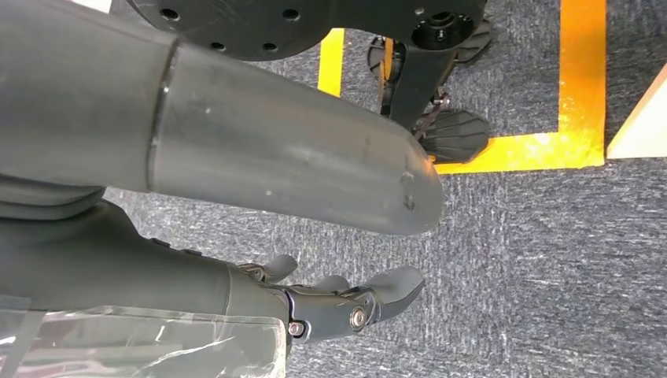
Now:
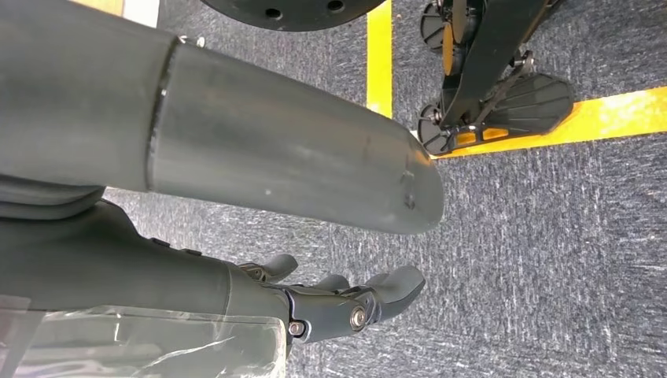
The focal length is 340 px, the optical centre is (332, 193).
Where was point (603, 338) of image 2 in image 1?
[500, 341]
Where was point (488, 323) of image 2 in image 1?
[409, 329]
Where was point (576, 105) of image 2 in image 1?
[490, 140]
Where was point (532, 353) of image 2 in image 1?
[444, 356]
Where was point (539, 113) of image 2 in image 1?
[461, 144]
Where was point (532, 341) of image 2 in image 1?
[445, 345]
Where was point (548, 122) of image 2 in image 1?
[468, 152]
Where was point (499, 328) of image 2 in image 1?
[418, 334]
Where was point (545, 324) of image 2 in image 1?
[456, 330]
